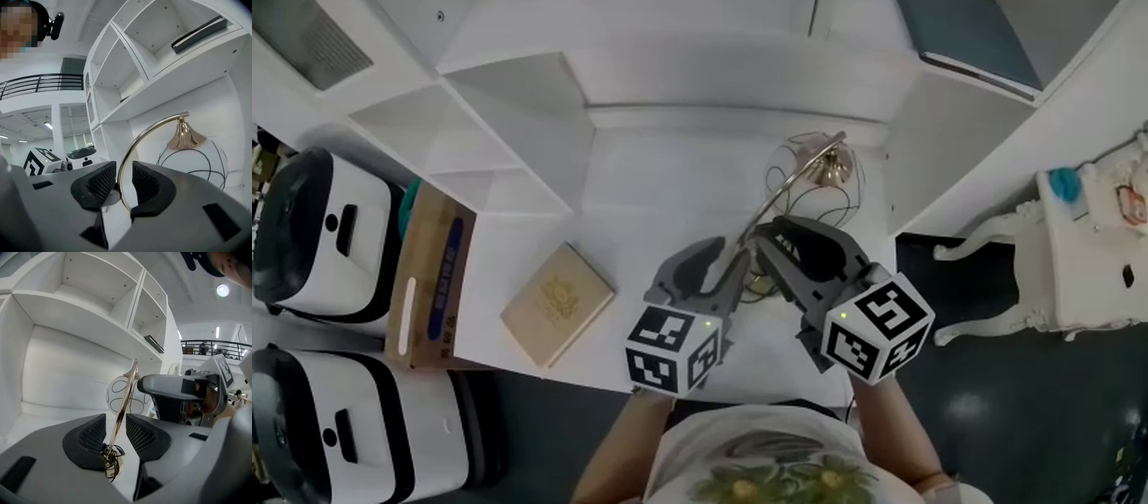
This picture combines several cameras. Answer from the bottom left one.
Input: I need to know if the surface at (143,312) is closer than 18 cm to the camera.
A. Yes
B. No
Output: B
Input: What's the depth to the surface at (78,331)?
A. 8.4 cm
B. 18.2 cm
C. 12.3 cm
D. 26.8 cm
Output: D
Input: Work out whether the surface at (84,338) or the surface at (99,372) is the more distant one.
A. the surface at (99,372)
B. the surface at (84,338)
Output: A
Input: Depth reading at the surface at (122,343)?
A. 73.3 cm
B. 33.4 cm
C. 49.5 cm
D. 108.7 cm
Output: B
